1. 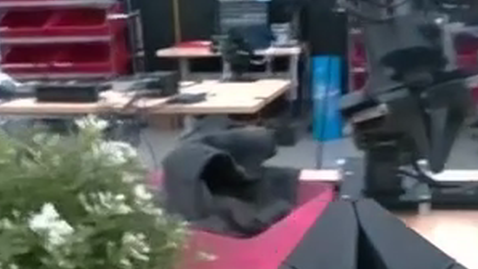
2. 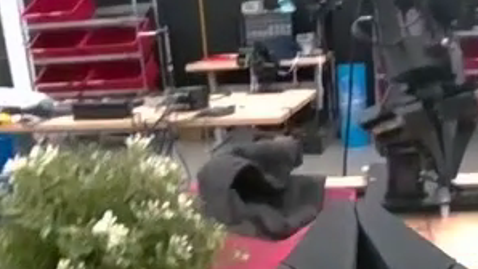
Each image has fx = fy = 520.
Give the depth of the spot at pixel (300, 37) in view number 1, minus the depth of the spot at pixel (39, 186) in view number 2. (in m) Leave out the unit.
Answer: 4.459
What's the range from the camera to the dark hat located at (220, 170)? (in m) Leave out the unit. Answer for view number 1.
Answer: 0.612
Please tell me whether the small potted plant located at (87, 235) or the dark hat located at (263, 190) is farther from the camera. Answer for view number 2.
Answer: dark hat
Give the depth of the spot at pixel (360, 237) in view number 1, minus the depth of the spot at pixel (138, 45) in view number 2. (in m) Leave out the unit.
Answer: -4.973
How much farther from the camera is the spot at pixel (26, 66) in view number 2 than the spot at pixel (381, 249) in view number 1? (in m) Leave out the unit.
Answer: 5.225
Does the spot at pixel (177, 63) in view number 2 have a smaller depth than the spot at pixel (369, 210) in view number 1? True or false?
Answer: false
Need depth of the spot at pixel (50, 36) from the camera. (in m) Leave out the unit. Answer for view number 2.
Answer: 5.270
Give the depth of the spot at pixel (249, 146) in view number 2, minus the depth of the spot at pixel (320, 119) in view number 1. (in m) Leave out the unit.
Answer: -3.668
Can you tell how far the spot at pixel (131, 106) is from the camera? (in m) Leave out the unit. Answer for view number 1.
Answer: 2.172
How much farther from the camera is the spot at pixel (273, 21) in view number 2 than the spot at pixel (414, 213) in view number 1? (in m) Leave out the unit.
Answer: 4.170
